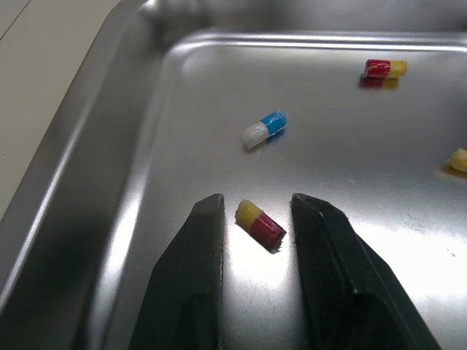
(1) length the capsule seen at (252, 219) please
I need it in centimetres. Format: JSON
Solution: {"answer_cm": 2}
(2) What is the depth value of the capsule seen at (252, 219)? I need it in centimetres. Format: JSON
Solution: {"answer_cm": 10}
